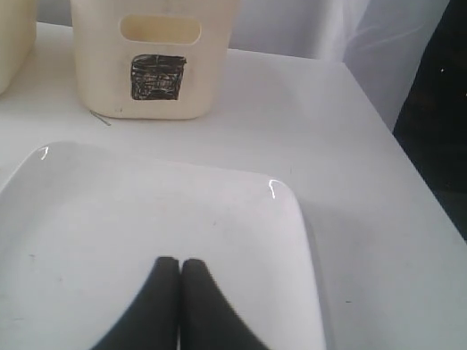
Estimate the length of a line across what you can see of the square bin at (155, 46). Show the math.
Physical size ≈ 15.9 cm
Edge pixels: (74, 46), (228, 46)
Size in the image = 228 - 74 = 154 px
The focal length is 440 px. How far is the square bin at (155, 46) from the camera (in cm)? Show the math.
Distance from the camera = focal length · physical size / size in the image = 440 · 15.9 / 154 = 45.4 cm
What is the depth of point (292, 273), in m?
0.328
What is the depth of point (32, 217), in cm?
35.0
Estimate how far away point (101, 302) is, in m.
0.294
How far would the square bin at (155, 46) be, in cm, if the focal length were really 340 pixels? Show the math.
Distance from the camera = focal length · physical size / size in the image = 340 · 15.9 / 154 = 35.1 cm
